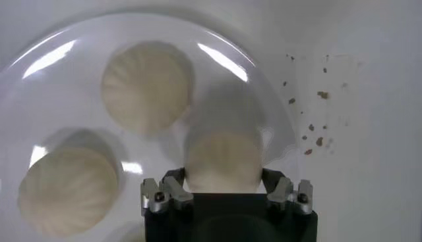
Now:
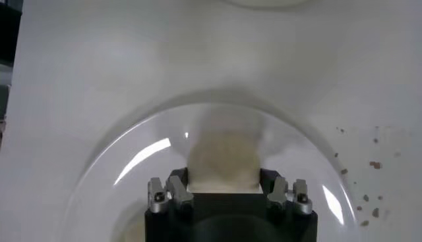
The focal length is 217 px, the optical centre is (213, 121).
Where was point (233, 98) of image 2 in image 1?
[173, 17]
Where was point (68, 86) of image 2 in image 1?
out of view
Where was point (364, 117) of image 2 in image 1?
[316, 45]
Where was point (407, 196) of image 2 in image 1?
[350, 126]
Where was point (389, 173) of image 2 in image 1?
[335, 103]
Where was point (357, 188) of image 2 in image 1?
[304, 118]
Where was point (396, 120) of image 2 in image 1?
[346, 49]
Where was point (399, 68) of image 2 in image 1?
out of view
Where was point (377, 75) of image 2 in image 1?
out of view
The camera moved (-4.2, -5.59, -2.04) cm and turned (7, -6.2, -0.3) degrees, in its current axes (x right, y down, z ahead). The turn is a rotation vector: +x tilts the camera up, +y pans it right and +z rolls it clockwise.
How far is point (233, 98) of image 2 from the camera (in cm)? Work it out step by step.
Match in image 1: (173, 17)
Lens distortion: small
Corrected for the turn = (173, 17) rotated by (-7, 6.2, 0.3) degrees = (199, 49)
Parallax in y = 49 - 98 = -49 px
Pixels from centre = 49 - 121 = -72 px
Depth = (focal length * move down - pixels from centre * move ahead) / parallax = (217 * (-5.59) - (-72) * (-2.04)) / (-49) = (-1213.03 - 146.88) / (-49) = -1359.91 / (-49) = 27.8 cm
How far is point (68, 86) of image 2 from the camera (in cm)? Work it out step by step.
Match in image 1: out of view, so can't triangulate
Depth: about 26.5 cm
